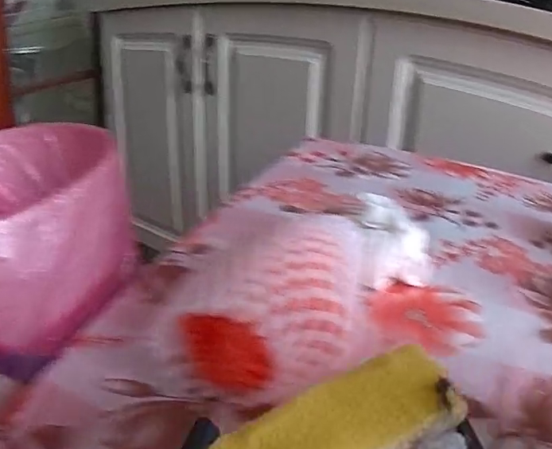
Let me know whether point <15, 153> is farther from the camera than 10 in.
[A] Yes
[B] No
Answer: [A]
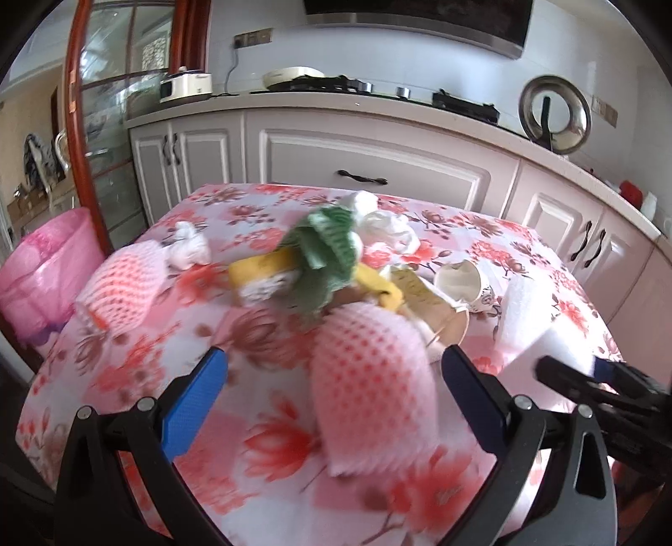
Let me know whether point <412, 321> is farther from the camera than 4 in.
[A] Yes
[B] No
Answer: [A]
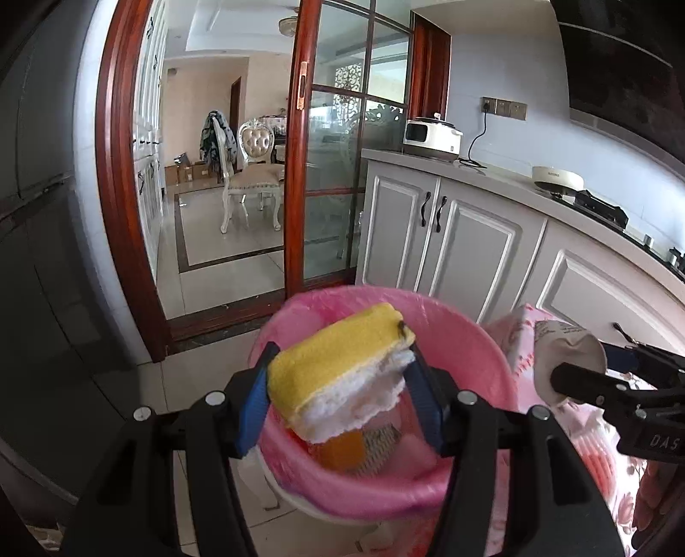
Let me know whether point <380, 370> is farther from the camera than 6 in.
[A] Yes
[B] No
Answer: [B]
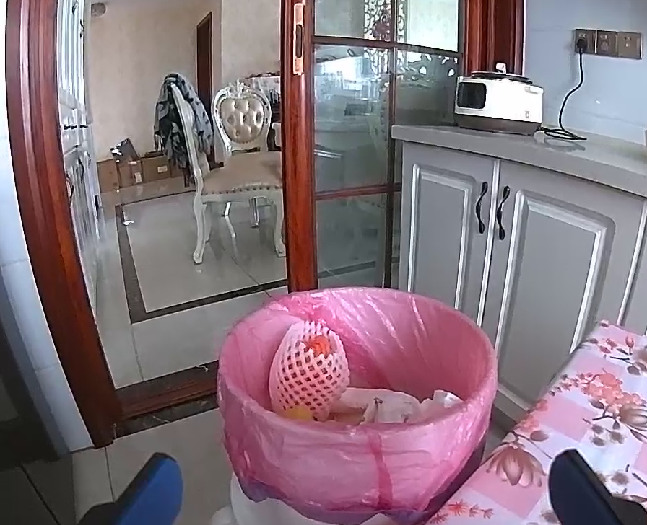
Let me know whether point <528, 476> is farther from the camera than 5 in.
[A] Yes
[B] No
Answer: [A]
